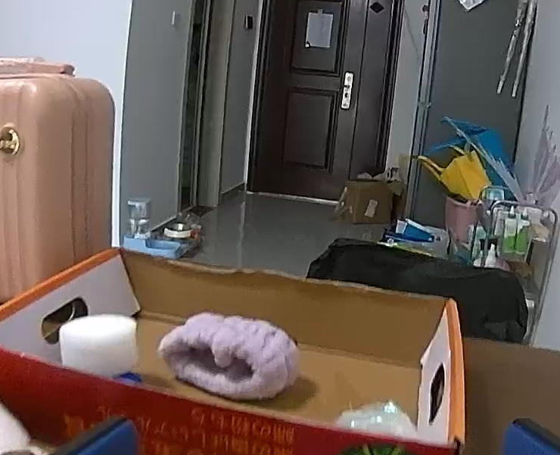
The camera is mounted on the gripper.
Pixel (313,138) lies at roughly 483.1 cm from the camera.
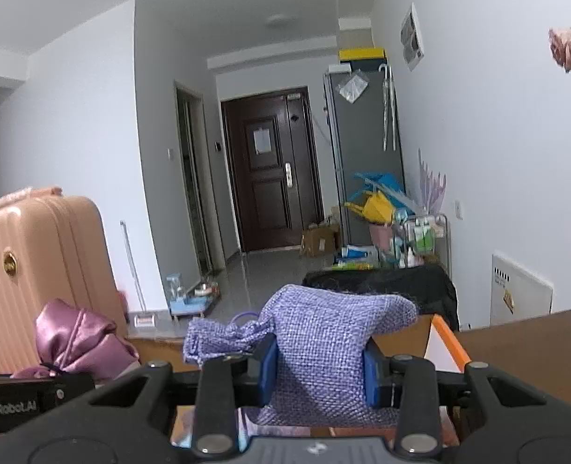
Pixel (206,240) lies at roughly 370.8 cm from the camera.
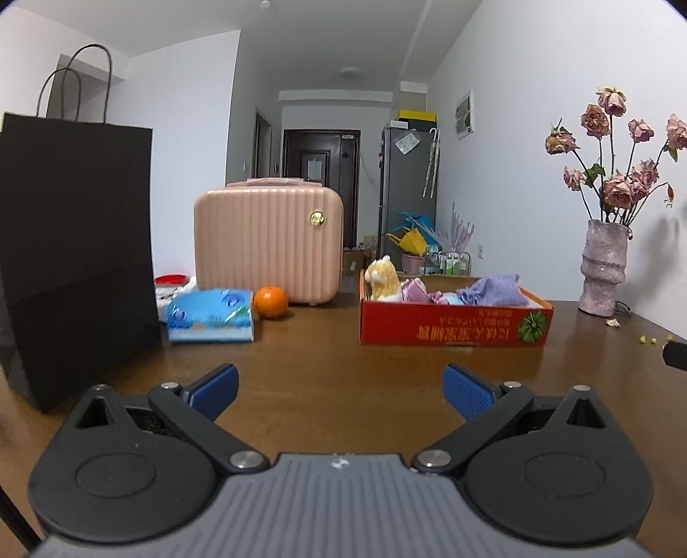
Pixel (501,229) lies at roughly 169.4 cm from the camera.
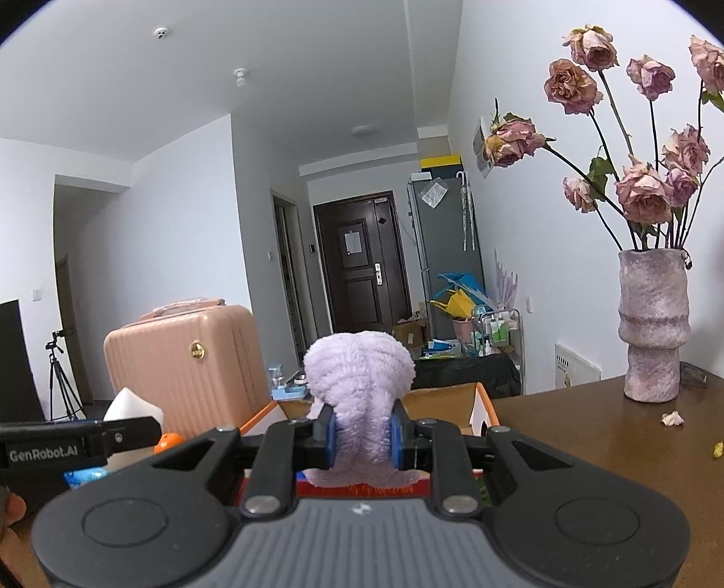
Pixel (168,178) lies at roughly 266.5 cm from the camera.
